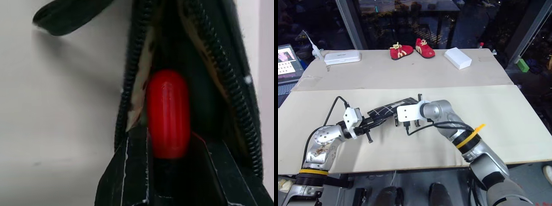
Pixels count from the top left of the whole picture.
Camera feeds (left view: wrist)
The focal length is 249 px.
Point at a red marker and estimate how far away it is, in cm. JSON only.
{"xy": [167, 113], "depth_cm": 8.6}
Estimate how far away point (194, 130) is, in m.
0.091
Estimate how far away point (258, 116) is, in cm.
7.3
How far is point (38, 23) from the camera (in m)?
0.114
